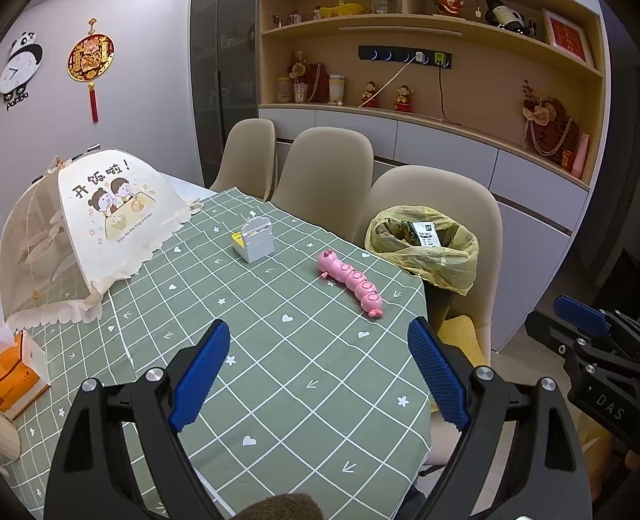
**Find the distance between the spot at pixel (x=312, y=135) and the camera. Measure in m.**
0.993

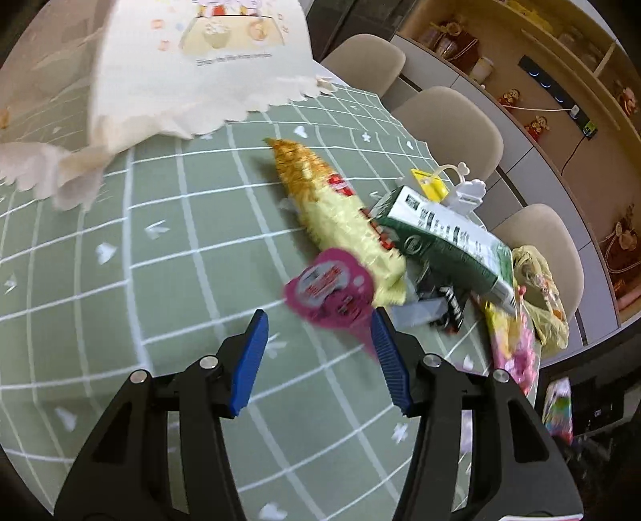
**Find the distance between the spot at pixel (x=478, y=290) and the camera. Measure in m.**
0.179

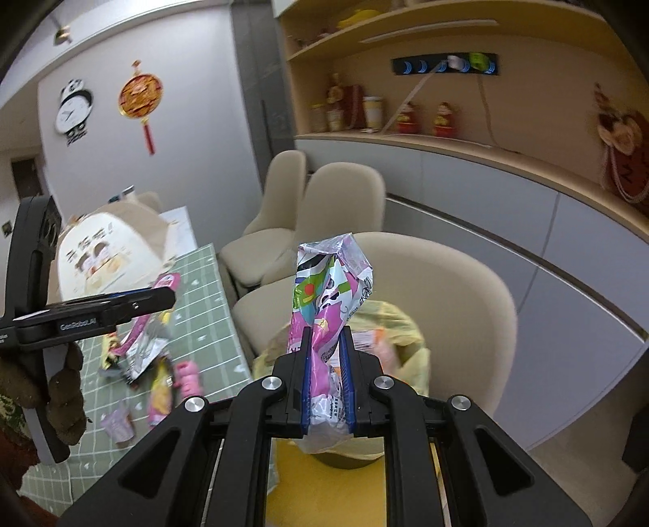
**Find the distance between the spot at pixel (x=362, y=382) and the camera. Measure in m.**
0.079

